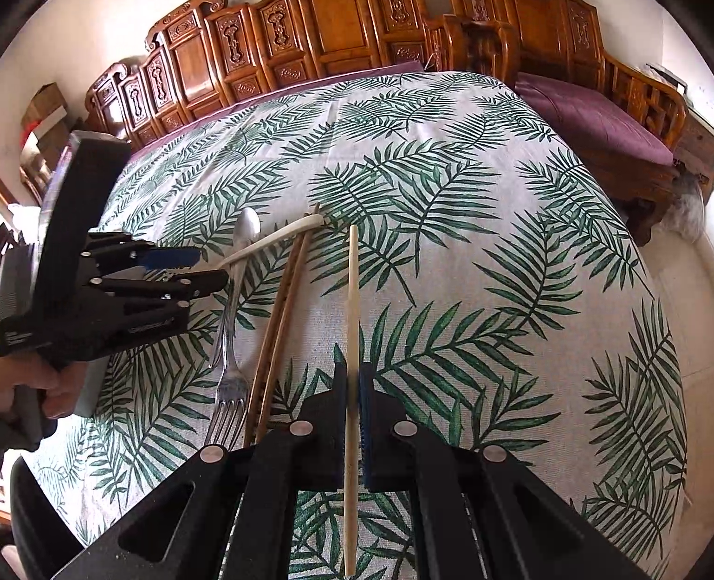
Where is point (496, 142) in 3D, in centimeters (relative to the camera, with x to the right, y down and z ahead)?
(15.7, -16.8, 26.4)

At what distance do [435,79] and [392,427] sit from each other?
1.868ft

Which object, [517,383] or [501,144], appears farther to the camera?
[501,144]

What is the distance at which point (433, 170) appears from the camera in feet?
0.80

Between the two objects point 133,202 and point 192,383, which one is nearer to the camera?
point 192,383

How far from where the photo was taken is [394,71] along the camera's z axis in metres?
0.79

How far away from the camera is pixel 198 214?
29.1 centimetres

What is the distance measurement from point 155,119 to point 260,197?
4.941ft

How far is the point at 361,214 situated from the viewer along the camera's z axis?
0.752 feet

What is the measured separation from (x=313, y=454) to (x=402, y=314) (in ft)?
0.38

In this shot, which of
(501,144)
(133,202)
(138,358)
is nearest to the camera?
(138,358)

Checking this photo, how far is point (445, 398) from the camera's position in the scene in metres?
0.14

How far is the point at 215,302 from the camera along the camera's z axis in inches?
8.21

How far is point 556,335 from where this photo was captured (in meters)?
0.14

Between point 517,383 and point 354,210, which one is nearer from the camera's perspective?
point 517,383

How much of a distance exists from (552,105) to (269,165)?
2.321 ft

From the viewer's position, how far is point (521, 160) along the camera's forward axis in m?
0.24

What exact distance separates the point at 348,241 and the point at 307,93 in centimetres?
44.5

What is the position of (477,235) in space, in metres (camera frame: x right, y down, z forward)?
(0.089, -0.041, 0.196)

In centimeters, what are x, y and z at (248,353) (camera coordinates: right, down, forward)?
(-7.2, 4.2, 17.8)

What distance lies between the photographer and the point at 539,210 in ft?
0.65

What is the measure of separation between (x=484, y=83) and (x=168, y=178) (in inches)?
23.55

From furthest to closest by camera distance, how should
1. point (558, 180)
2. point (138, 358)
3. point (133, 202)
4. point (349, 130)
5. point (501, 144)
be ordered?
1. point (133, 202)
2. point (349, 130)
3. point (501, 144)
4. point (558, 180)
5. point (138, 358)
